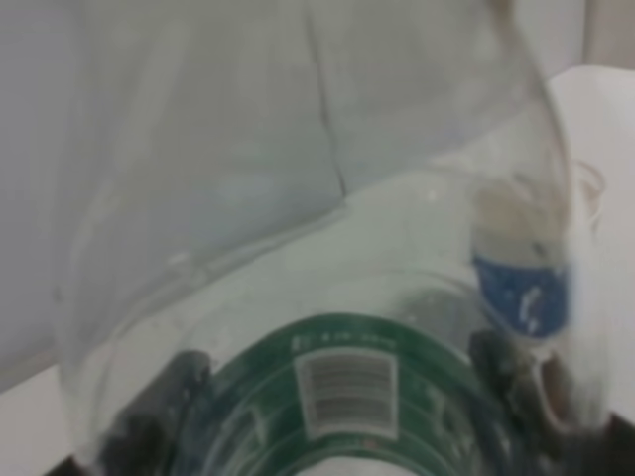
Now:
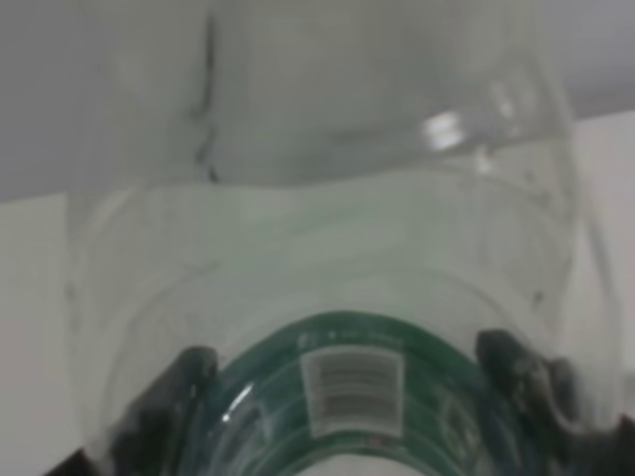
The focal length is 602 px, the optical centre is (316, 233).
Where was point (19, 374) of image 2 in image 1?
out of view
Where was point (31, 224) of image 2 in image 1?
out of view
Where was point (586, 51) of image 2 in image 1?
[237, 194]
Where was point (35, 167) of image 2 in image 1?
out of view
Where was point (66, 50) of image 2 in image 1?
out of view
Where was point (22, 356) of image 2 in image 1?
out of view
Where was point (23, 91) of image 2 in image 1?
out of view
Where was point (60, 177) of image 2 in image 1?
out of view
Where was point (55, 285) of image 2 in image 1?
out of view
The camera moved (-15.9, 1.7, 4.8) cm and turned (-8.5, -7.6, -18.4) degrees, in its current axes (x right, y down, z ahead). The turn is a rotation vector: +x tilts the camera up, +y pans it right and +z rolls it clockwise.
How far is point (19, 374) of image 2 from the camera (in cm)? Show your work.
In image 1: out of view, so can't triangulate
Depth ≈ 23.9 cm
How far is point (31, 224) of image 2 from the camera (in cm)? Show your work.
In image 1: out of view, so can't triangulate
Depth ≈ 32.3 cm
